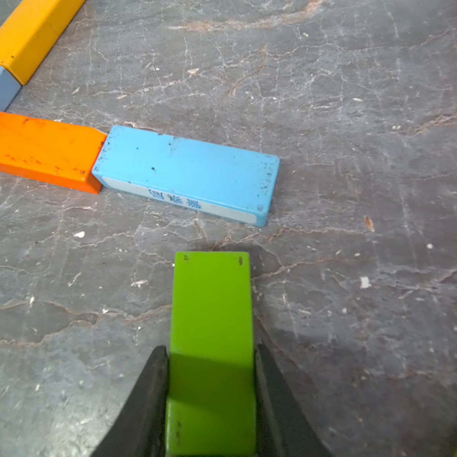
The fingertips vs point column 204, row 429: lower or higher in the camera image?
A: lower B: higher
B
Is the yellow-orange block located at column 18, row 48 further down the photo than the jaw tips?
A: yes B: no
B
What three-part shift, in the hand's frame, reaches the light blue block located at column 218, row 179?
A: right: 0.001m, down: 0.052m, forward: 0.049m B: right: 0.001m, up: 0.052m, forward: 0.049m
B
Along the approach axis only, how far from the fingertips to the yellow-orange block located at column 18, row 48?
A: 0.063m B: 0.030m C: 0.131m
C
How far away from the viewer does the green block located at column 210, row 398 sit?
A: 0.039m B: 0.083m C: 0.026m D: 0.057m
B
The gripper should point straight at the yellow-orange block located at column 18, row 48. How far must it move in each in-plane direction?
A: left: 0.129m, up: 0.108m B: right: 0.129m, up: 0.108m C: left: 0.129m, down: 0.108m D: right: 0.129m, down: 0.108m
A
